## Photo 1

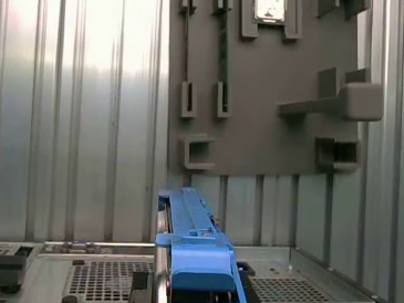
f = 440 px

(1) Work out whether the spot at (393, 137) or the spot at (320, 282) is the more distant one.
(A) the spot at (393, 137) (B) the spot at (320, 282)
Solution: (A)
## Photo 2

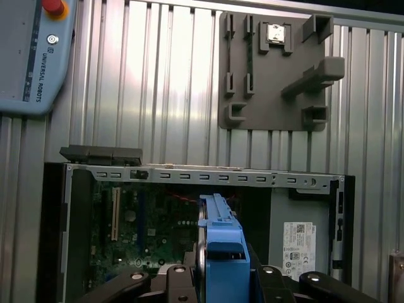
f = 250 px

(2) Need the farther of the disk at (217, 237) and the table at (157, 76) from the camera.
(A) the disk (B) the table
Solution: (B)
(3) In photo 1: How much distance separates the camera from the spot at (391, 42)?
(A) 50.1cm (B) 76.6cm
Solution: (A)
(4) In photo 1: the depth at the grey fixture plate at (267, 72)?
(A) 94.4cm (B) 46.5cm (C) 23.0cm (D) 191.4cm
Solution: (B)
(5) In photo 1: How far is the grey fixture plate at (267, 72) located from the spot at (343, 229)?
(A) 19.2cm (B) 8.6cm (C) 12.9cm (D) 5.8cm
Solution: (A)
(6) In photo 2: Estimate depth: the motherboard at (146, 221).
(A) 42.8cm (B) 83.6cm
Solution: (A)
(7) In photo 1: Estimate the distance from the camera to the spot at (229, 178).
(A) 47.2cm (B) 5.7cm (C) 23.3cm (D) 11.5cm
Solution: (A)
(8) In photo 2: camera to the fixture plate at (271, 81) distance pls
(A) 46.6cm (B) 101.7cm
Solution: (A)
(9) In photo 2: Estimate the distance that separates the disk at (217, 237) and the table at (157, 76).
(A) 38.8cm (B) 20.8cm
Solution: (A)
